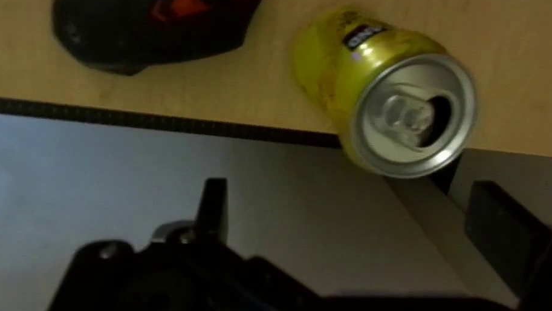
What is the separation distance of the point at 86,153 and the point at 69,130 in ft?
0.334

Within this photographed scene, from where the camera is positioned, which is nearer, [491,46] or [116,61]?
[116,61]

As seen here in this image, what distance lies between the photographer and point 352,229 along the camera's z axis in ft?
2.401

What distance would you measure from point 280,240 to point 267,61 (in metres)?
0.447

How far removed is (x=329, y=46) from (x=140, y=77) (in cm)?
12.3

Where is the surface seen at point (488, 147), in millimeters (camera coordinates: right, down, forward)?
(156, -6, 327)

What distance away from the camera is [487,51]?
11.56 inches

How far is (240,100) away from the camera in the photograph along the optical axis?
0.281 metres

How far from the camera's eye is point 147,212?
70.7cm

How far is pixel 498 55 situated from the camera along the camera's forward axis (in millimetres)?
297

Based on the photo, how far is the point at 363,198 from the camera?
0.825m

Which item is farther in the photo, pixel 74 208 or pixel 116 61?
pixel 74 208

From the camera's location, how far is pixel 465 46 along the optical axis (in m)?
0.290

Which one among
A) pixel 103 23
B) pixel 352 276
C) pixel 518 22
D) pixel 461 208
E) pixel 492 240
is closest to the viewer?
pixel 492 240

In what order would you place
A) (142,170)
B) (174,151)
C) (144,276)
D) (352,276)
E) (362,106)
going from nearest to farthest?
(144,276) < (362,106) < (352,276) < (142,170) < (174,151)

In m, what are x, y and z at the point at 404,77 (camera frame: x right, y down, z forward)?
(0.047, -0.029, 0.163)

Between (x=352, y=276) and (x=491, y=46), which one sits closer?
(x=491, y=46)

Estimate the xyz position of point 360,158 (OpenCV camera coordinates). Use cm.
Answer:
(3.4, 0.1, 17.8)

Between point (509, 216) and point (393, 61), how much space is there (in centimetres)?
6.5

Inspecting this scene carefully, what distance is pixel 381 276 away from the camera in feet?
2.121

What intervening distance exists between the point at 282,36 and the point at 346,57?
9.6cm

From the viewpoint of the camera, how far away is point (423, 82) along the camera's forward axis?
0.539 ft

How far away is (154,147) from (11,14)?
653mm
